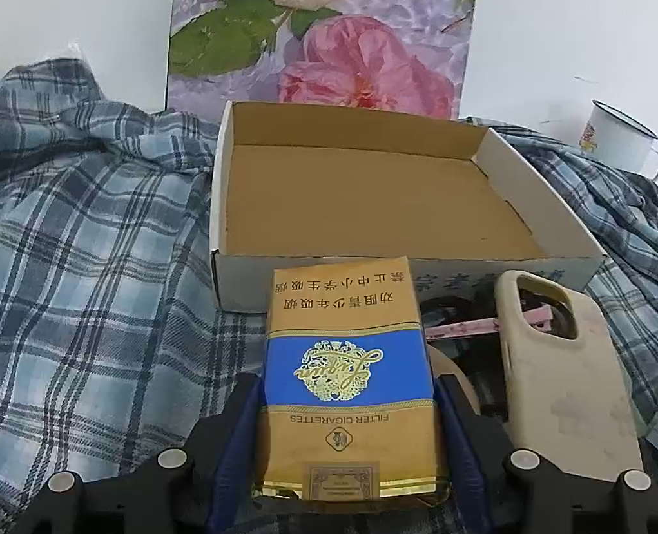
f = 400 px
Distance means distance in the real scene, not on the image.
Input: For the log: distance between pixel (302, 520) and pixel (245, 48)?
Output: Roughly 36.3 cm.
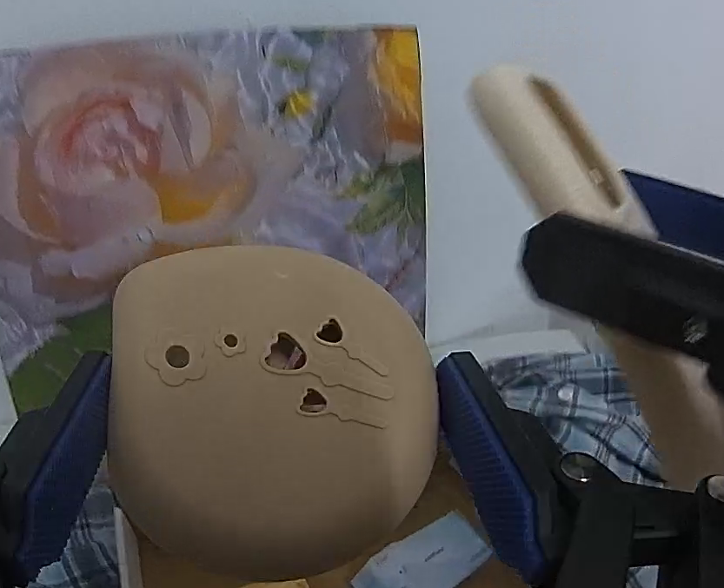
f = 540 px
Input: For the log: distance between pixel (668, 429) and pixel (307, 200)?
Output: Roughly 26.9 cm.
